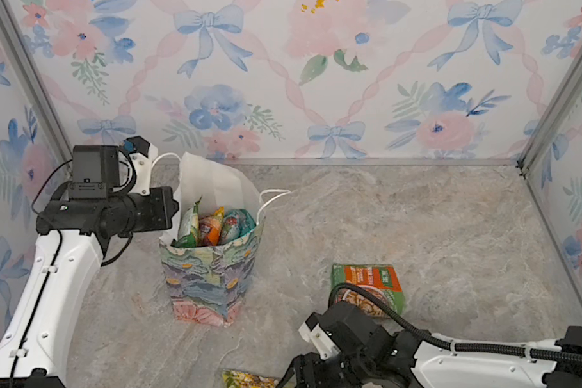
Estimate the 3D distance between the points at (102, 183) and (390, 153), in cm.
84.3
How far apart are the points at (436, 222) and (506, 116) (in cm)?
31.5
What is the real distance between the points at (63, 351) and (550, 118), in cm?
114.6
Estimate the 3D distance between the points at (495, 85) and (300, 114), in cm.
44.9
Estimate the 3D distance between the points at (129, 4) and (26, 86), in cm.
30.3
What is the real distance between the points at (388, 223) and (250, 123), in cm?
41.4
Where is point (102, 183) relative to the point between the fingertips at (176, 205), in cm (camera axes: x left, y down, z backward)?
5.5, -2.5, 21.0
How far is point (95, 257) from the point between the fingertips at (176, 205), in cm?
28.5
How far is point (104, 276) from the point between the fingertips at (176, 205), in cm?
30.9
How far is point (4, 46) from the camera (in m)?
0.966
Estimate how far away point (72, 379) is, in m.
0.880
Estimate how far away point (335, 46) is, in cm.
102.8
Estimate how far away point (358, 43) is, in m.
1.022
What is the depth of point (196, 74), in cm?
107.0
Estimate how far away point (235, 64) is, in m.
1.054
